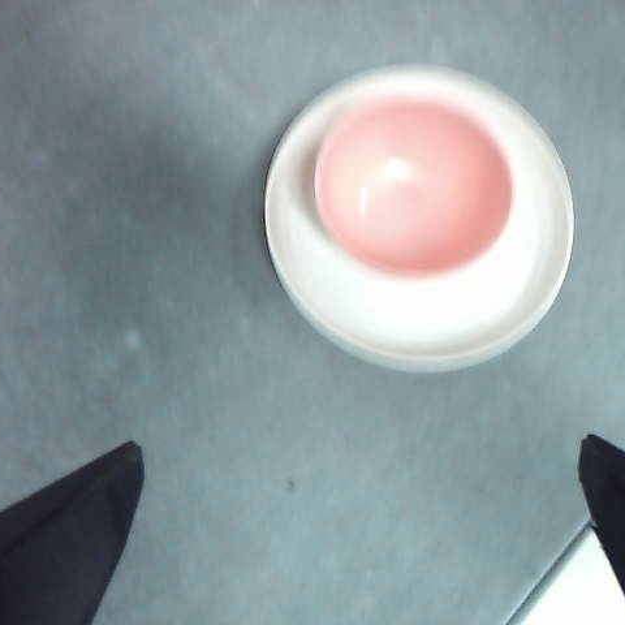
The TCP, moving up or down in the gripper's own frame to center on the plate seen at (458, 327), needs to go 7.4 cm down.
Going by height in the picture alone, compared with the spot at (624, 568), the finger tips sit higher.
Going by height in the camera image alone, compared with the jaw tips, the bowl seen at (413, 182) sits higher.
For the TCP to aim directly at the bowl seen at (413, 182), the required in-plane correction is 3.3 cm right and 1.3 cm up.
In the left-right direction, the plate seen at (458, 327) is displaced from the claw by 6.1 cm right.
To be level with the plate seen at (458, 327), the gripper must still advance 25.6 cm.
